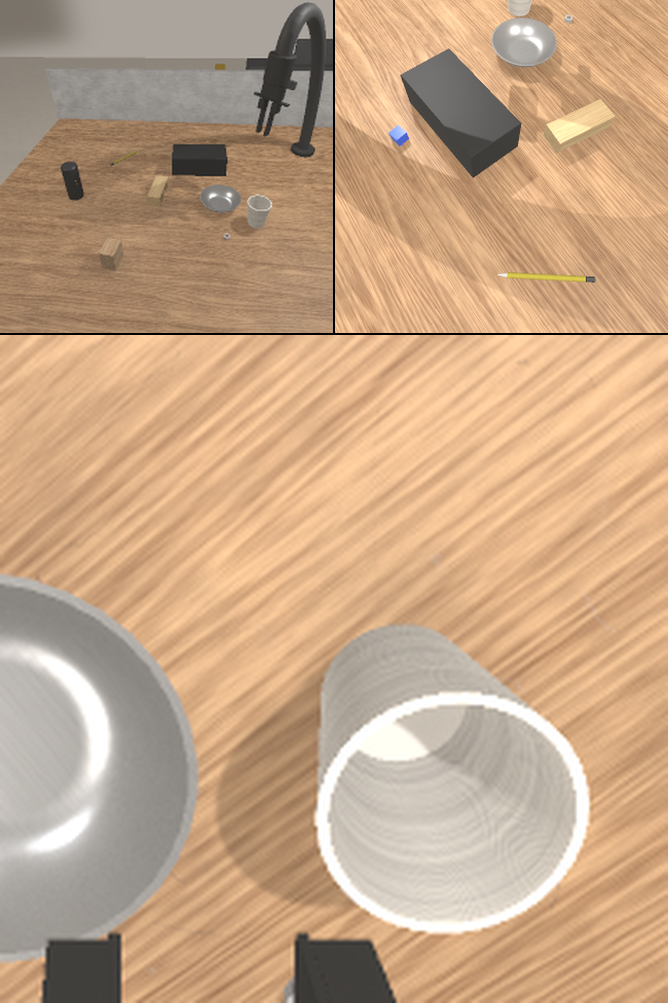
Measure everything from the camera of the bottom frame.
| depth at the cup located at (440,785) (inches) | 15.6 |
| distance from pixel (555,657) to pixel (597,372) (inches) | 3.5 |
| pixel (7,628) → the cup located at (440,785) length (inches) | 5.7 |
| depth to pixel (145,405) (inches) | 14.3 |
| depth to pixel (555,657) (inches) | 16.1 |
| pixel (7,628) z-depth (inches) | 14.8 |
